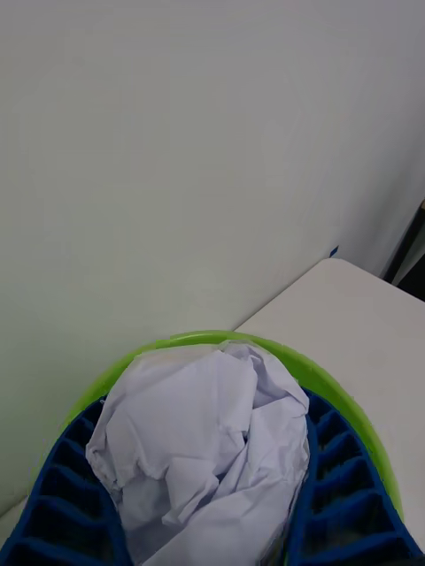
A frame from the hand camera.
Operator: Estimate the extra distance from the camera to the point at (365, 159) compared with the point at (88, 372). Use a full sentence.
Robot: The point at (365, 159) is more remote from the camera than the point at (88, 372) by 22.1 cm.
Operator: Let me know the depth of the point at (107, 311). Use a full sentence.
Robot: Looking through the camera, the point at (107, 311) is about 29.8 cm away.
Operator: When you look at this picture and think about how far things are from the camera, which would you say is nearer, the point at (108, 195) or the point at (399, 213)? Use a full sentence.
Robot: For the point at (108, 195) versus the point at (399, 213), closer to the camera is the point at (108, 195).
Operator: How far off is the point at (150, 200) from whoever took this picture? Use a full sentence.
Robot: Seen from the camera, the point at (150, 200) lies at a depth of 26.7 cm.
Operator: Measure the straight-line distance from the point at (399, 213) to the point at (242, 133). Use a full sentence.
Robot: The point at (242, 133) lies at a distance from the point at (399, 213) of about 78.5 cm.
